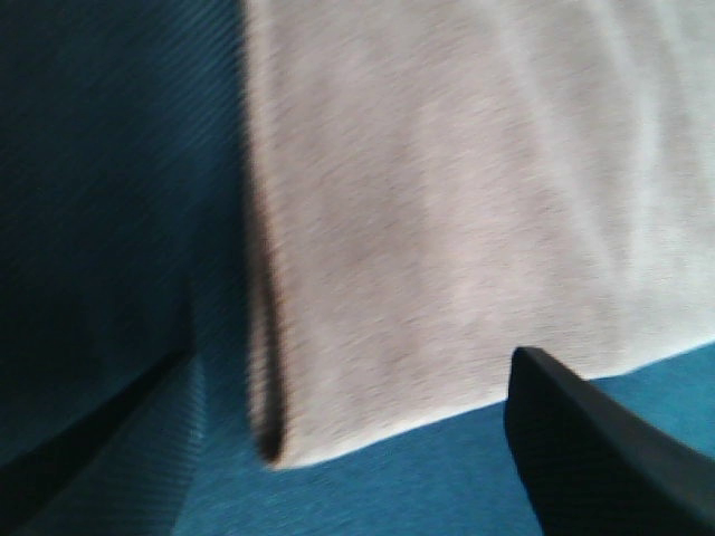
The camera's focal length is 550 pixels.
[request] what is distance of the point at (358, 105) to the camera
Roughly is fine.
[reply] Close to 14 cm.
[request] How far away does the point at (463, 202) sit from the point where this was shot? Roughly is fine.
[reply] About 16 cm from the camera.
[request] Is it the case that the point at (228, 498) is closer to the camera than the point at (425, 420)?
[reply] yes
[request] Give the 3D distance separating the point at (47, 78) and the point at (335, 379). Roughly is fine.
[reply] Roughly 9 cm.
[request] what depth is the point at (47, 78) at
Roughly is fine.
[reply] It's about 10 cm away.
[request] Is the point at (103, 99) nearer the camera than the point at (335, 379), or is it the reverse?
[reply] The point at (103, 99) is the nearer one.
